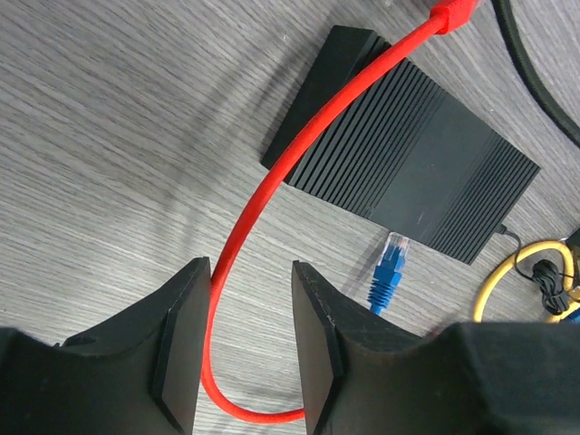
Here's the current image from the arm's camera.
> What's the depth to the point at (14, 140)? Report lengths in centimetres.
That's 13.2 cm.
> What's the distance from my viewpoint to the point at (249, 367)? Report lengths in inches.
Roughly 9.3 in.
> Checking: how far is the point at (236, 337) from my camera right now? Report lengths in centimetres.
Depth: 22.1 cm.
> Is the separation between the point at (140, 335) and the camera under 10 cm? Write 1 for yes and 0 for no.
1
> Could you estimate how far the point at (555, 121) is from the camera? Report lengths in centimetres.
Around 19.9 cm.
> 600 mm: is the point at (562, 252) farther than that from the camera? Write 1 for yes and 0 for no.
0
